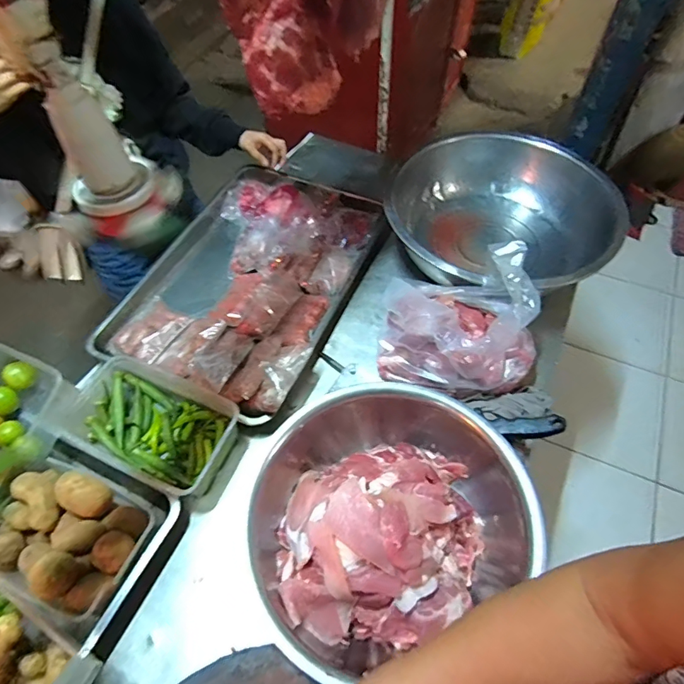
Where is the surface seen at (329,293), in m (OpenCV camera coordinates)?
(-0.025, -0.093, 0.888)

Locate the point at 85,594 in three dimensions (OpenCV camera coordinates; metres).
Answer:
(-0.333, 0.328, 0.601)

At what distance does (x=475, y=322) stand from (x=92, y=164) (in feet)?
1.95

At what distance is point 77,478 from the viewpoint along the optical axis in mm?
639

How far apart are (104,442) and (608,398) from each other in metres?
1.48

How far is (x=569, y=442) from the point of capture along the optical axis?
146.5 cm

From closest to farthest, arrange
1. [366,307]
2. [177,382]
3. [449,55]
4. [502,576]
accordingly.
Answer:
[502,576], [177,382], [366,307], [449,55]

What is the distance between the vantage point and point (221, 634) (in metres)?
0.63

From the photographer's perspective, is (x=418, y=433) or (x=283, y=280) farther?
(x=283, y=280)

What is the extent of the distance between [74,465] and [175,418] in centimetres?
16.6

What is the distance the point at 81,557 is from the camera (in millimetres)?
618

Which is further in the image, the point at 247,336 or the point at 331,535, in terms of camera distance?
the point at 247,336

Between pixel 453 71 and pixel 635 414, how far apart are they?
1810 millimetres

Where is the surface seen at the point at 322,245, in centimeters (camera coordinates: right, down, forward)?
(-3.9, -19.5, 92.9)

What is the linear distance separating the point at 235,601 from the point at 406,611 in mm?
245

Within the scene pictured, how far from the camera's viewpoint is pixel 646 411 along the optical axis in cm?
149.6

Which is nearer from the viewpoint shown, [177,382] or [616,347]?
[177,382]

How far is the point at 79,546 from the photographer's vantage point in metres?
0.62

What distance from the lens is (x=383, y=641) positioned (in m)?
0.59

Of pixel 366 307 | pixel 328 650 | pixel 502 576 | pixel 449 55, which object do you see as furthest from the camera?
pixel 449 55

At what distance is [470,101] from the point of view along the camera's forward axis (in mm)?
2335

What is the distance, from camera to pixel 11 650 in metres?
0.55

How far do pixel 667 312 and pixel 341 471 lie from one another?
1605mm
